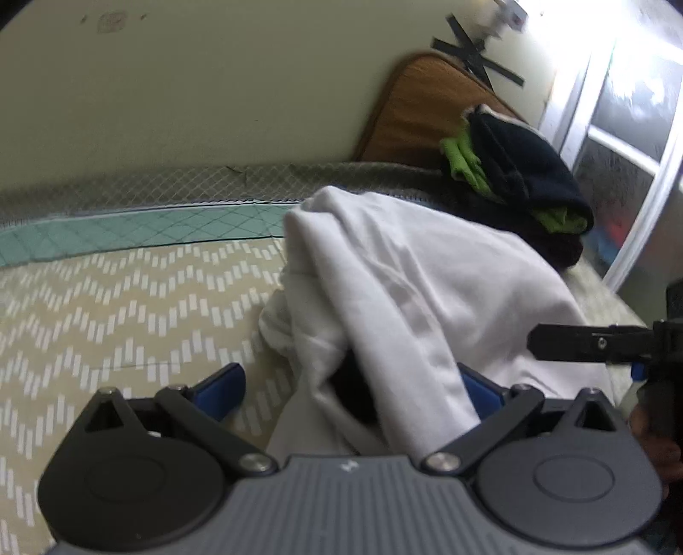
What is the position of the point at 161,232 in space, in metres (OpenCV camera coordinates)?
(-0.174, -0.054, 0.260)

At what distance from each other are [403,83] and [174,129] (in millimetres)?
310

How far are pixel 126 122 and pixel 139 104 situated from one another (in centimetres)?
2.7

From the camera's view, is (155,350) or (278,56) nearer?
(155,350)

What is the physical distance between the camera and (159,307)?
0.186m

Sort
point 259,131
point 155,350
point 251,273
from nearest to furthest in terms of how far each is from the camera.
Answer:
point 155,350 < point 251,273 < point 259,131

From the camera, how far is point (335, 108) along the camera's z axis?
1.265 feet

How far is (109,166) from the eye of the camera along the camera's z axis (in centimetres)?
29.8

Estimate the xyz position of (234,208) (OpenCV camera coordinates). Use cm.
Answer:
(-12.3, -8.9, 32.6)

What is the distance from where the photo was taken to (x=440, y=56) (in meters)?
0.367

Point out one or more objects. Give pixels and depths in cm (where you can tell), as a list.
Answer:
- chevron bedspread (106, 307): 17.2 cm
- brown cushion (418, 106): 40.0 cm
- white garment (405, 277)

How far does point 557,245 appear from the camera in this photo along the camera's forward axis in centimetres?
36.6

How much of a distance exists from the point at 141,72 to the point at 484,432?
43.4 centimetres

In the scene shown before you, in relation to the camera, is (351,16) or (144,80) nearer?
(144,80)

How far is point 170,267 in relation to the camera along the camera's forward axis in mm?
222

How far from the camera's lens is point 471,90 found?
399 mm

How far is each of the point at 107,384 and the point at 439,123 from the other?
496 mm

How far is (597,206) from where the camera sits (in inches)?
20.04
